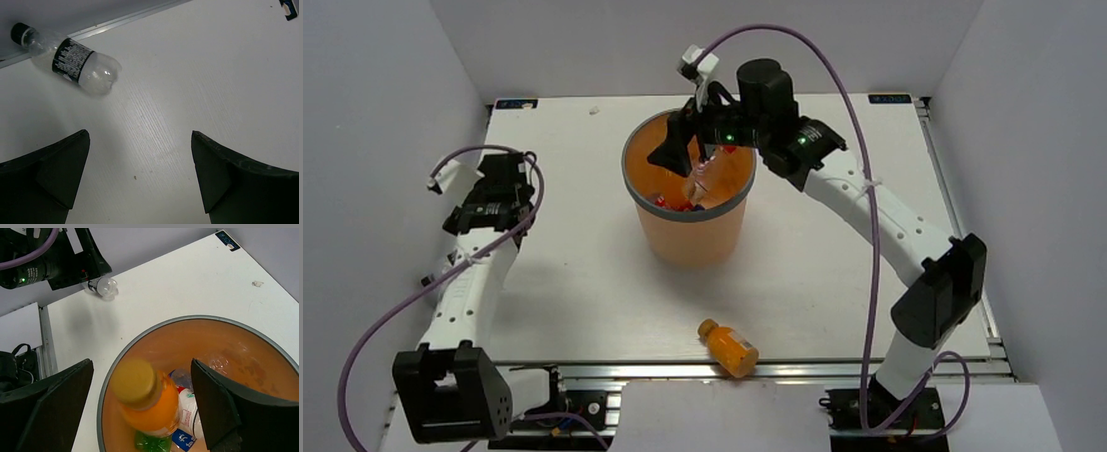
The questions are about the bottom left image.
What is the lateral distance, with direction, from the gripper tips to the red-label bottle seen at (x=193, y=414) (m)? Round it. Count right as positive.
0.07
